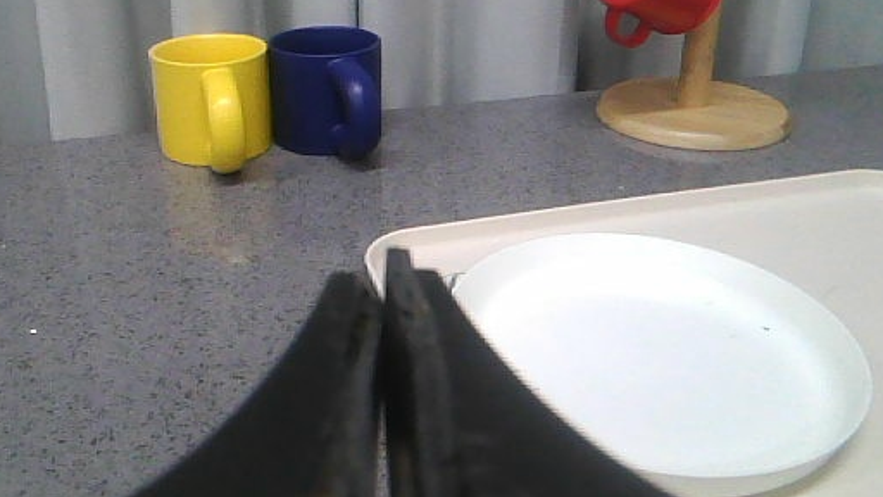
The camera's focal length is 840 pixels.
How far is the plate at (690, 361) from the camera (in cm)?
39.5
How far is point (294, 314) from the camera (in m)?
0.449
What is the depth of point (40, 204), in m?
0.577
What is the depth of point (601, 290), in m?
0.459
